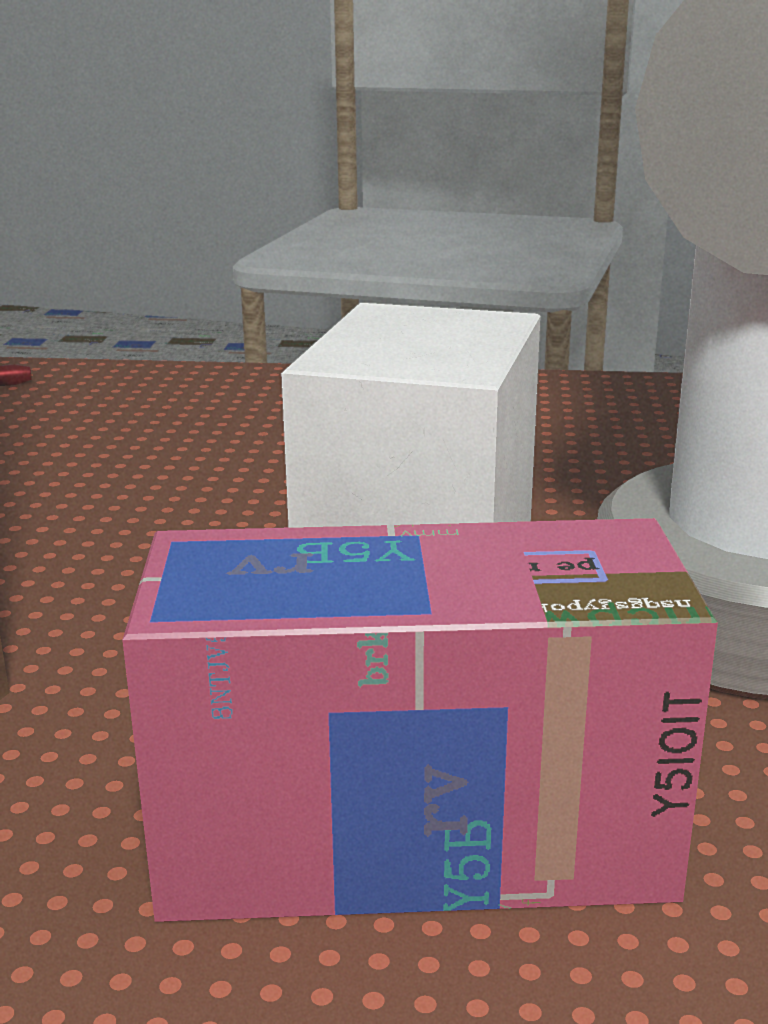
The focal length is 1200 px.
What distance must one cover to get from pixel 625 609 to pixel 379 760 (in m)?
0.058

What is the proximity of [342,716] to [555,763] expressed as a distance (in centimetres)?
4.5

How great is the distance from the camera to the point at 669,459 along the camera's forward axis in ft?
1.623

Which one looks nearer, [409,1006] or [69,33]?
[409,1006]

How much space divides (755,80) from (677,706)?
5.79 inches

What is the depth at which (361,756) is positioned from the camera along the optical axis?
0.791 feet

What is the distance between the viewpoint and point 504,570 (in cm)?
25.1

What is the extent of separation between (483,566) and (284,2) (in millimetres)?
2590

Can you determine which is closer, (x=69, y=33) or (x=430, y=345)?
(x=430, y=345)

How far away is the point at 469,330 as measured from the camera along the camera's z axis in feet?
1.116

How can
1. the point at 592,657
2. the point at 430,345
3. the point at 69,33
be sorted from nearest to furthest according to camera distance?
the point at 592,657
the point at 430,345
the point at 69,33

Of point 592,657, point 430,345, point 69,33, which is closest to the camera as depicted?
point 592,657

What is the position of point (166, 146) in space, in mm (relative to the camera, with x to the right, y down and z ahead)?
(-507, -853, 2791)

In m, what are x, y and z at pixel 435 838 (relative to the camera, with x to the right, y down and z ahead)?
(0.011, 0.068, 0.251)

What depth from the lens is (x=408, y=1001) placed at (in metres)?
0.237

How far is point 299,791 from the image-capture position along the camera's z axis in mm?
244

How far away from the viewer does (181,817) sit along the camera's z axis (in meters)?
0.245

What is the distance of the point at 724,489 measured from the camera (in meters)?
0.334

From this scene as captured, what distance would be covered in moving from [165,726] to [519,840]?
78 millimetres

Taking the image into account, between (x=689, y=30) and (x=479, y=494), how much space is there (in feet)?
0.398

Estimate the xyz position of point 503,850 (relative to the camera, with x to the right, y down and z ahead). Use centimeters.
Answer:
(2.5, 7.2, 25.3)

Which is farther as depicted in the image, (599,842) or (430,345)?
(430,345)

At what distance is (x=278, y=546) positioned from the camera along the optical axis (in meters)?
0.262
